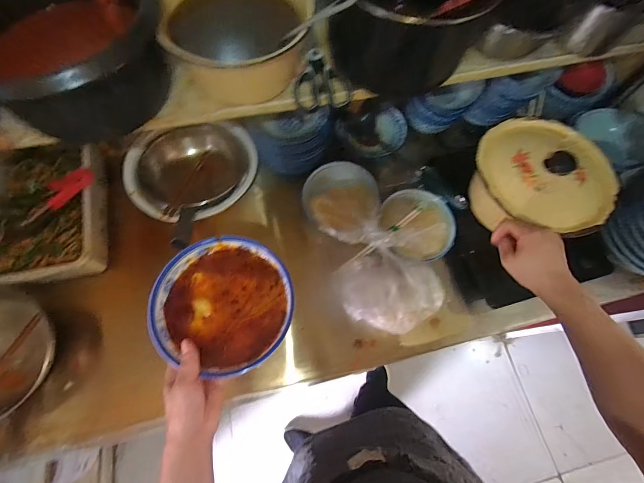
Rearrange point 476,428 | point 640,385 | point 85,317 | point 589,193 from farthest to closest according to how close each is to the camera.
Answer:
point 476,428
point 85,317
point 589,193
point 640,385

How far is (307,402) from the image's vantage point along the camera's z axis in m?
1.267

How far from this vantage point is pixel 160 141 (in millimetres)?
650

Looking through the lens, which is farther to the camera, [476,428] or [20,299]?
[476,428]

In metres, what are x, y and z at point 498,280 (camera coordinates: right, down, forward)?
(0.345, 0.075, 0.616)

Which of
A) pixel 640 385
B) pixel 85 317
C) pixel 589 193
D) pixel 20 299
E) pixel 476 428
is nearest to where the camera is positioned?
pixel 640 385

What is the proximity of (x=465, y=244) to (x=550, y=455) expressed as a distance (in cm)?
124.8

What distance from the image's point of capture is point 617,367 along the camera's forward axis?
0.357 m

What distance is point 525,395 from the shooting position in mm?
1360

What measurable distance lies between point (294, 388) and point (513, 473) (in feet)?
3.167

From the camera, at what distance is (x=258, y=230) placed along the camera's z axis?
31.61 inches

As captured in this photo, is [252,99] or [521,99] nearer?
[252,99]

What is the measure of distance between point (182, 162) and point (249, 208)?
18.0 cm

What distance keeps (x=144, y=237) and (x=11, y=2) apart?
49.0cm

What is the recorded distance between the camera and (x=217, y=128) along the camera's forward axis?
0.678 m

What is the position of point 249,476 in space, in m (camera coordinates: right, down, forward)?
(-0.270, 0.870, 1.167)

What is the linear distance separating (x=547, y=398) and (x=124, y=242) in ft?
5.460

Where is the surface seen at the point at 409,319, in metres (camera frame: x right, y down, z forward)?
(0.163, 0.144, 0.584)

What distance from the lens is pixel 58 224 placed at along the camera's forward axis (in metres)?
0.644

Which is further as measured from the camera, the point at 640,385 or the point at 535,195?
the point at 535,195

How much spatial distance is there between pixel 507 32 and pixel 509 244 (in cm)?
34.0

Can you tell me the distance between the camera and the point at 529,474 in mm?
1287

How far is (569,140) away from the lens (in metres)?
0.575
